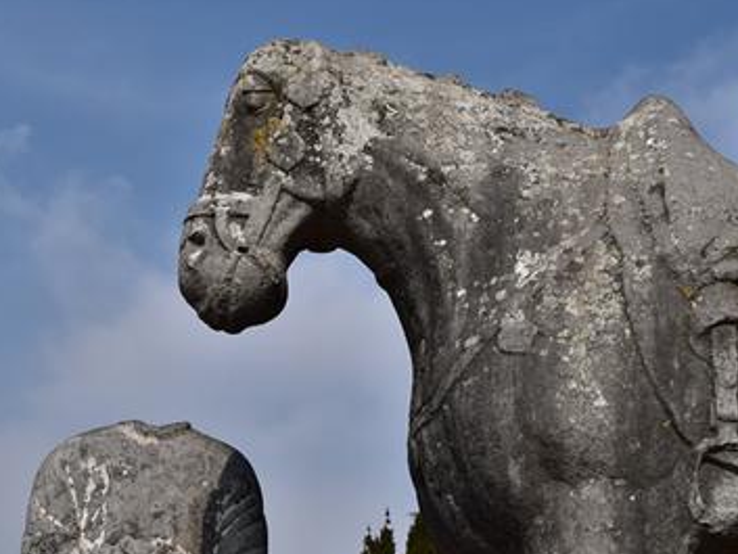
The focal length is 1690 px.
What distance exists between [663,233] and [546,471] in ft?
2.31

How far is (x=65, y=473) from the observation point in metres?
5.26

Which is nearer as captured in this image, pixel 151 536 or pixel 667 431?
pixel 667 431

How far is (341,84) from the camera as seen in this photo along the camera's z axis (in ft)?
15.6

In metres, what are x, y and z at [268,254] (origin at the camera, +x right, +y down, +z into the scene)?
(-0.28, -0.06, 4.69)

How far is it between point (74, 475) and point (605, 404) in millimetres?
1876

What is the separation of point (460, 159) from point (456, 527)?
1000 mm

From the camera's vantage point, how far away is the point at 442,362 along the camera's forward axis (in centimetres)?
443

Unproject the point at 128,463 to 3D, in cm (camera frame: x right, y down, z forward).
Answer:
(-75, 58, 523)

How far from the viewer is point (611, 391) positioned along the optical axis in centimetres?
418

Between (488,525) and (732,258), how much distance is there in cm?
93

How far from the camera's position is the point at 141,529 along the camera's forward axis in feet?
16.9

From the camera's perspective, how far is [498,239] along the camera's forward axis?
452 cm

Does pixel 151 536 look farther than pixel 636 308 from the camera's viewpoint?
Yes

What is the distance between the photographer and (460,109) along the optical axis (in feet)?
15.6

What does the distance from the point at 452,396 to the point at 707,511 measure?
2.28 feet

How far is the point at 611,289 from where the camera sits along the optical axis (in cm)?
431

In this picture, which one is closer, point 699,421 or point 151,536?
point 699,421

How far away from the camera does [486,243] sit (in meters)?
4.53

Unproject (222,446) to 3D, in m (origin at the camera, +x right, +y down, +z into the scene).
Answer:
(-0.47, 0.54, 5.37)

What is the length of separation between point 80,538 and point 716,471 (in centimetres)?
202
